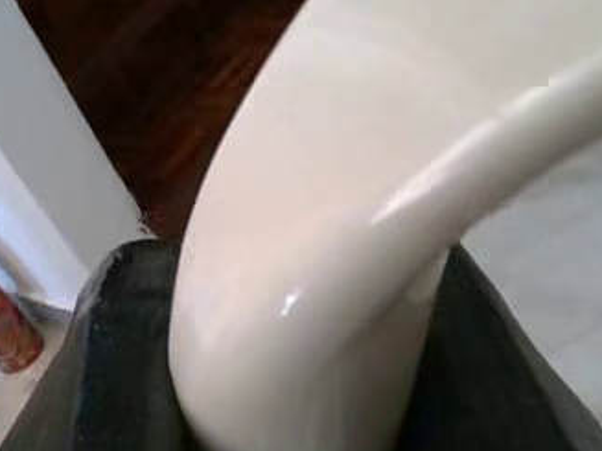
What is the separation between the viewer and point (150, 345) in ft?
0.219

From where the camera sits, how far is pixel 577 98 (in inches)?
2.83

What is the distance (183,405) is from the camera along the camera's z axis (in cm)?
6.3

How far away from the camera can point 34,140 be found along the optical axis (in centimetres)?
99.7

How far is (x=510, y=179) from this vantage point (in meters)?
0.076

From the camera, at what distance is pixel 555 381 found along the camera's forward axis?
68 millimetres
